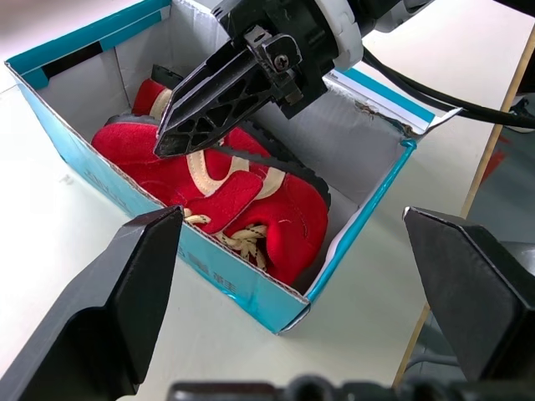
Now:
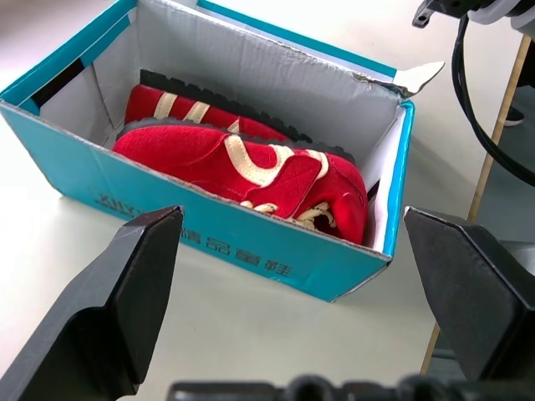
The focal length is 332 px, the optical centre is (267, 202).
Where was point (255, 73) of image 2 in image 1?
hidden
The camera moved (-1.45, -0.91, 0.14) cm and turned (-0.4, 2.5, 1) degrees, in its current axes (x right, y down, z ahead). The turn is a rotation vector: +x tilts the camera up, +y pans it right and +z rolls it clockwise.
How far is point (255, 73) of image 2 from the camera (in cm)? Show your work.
Same point in image 1: hidden, so can't triangulate
Estimated depth: about 22.4 cm
